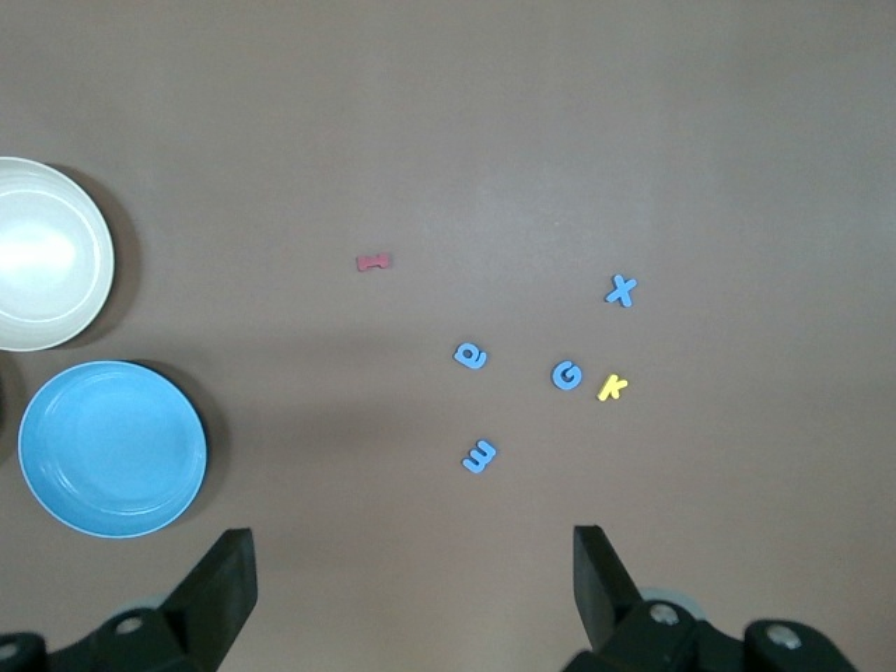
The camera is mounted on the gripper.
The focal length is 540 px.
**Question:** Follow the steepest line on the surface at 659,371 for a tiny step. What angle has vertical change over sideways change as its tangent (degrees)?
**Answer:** 0

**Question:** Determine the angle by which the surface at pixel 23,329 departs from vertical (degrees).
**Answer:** 61

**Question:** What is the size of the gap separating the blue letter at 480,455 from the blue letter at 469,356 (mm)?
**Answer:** 84

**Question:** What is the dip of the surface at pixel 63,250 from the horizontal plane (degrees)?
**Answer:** 1

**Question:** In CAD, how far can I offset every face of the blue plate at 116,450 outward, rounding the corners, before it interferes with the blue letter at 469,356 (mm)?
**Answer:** 288

